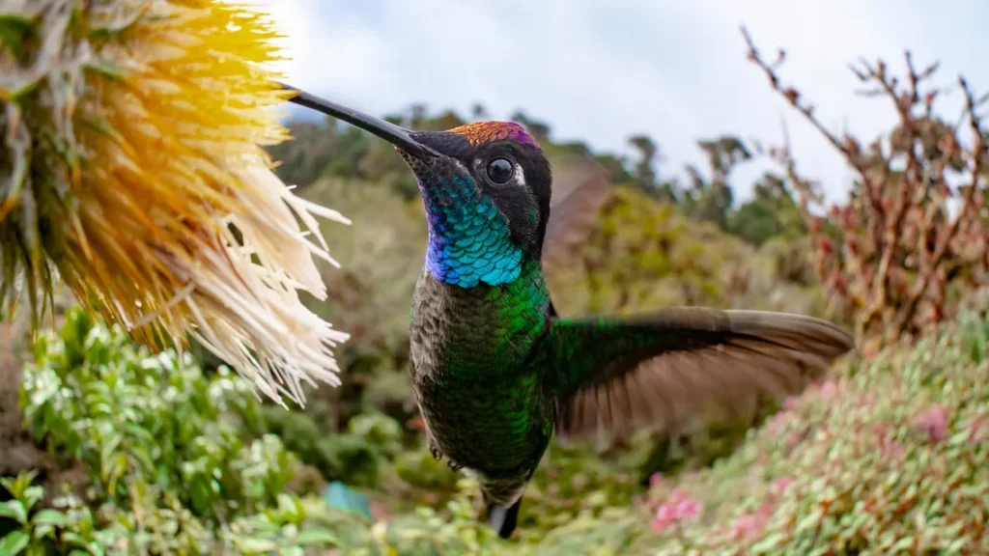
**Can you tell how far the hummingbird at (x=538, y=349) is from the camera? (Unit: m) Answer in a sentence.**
From where the picture was taken, the hummingbird at (x=538, y=349) is about 0.242 m away.

